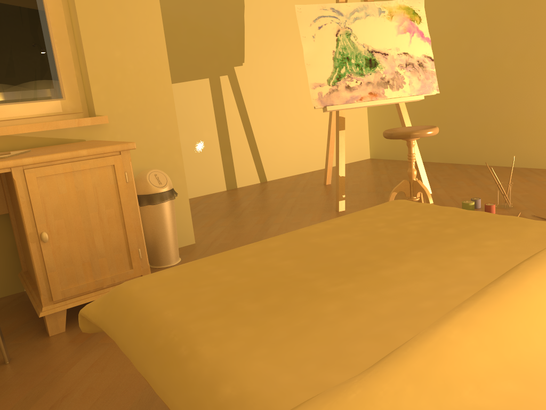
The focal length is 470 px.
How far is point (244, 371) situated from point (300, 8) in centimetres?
300

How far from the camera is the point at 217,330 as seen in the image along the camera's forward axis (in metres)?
0.90

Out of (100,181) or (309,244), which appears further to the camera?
(100,181)

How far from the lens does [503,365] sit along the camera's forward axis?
66 cm

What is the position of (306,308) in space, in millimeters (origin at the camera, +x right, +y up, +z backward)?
(67, -206, -940)

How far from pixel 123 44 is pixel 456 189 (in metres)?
2.60

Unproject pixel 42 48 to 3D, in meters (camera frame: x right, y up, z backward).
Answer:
(-1.22, 0.83, -2.50)

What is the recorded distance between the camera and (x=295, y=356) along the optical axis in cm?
77

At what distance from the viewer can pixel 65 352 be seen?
177 centimetres

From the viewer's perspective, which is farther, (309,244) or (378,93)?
(378,93)

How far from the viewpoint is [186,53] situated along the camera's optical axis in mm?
4254

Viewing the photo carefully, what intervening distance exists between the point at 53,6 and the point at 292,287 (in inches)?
87.8

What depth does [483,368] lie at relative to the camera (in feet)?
2.14

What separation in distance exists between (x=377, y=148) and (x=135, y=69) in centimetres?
357

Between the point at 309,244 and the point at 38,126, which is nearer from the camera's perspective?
the point at 309,244

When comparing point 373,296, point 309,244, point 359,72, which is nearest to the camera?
point 373,296

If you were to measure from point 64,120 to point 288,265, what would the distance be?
176 centimetres

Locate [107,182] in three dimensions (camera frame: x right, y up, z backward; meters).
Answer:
(-0.69, 0.09, -1.96)

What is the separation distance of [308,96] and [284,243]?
12.9ft

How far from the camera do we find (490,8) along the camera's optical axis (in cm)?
415

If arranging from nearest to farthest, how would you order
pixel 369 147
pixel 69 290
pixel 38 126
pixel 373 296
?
pixel 373 296, pixel 69 290, pixel 38 126, pixel 369 147

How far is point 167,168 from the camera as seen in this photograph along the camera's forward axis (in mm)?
2818

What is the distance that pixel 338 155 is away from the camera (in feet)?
11.1
